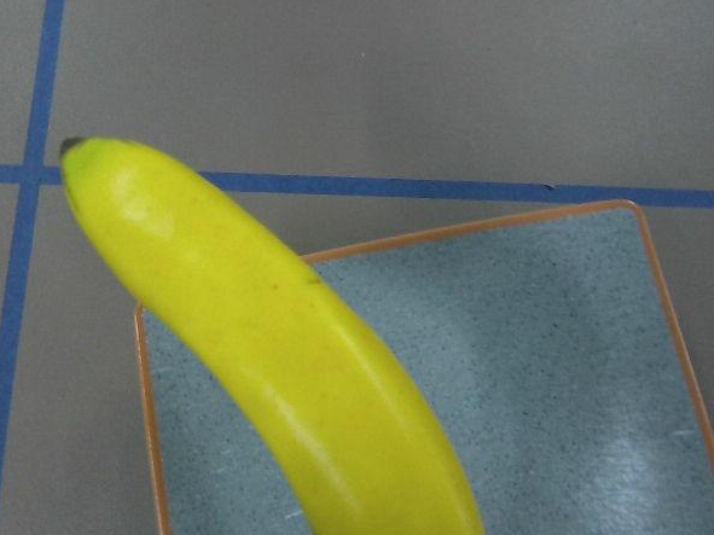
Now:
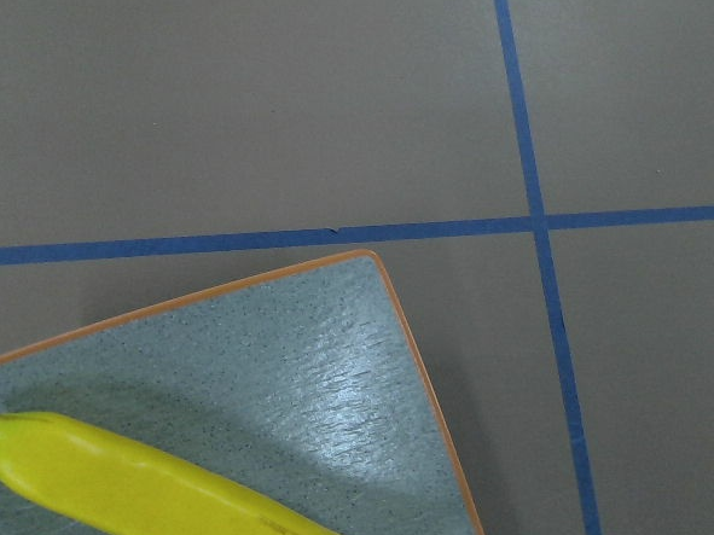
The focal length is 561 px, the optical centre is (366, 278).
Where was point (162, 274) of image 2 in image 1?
[361, 217]
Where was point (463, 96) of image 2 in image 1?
[709, 47]
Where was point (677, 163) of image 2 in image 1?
out of view
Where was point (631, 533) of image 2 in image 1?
out of view
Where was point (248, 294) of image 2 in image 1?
[481, 239]
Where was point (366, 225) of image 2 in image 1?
[587, 184]
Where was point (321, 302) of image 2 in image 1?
[563, 258]
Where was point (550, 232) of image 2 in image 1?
out of view
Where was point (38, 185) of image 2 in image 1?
[241, 110]
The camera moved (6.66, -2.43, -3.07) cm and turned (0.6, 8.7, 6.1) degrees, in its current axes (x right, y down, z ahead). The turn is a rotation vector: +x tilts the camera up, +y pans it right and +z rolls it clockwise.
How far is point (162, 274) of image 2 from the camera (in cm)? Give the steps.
In image 1: (361, 217)
Lens distortion: small
Corrected for the turn = (361, 217) rotated by (-0.6, -8.7, -6.1) degrees = (269, 228)
Shift in x = 269 - 162 = 107 px
Pixels from centre = 269 - 366 = -97 px
Depth = (focal length * move right - pixels from centre * move ahead) / shift = (561 * 6.66 - (-97) * (-3.07)) / 107 = (3736.26 - 297.79) / 107 = 3438.47 / 107 = 32.1 cm
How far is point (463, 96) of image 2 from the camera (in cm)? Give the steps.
In image 1: (709, 47)
Lens distortion: small
Corrected for the turn = (709, 47) rotated by (-0.6, -8.7, -6.1) degrees = (577, 42)
Shift in x = 577 - 463 = 114 px
Pixels from centre = 577 - 366 = 211 px
Depth = (focal length * move right - pixels from centre * move ahead) / shift = (561 * 6.66 - 211 * (-3.07)) / 114 = (3736.26 - (-647.77)) / 114 = 4384.03 / 114 = 38.5 cm
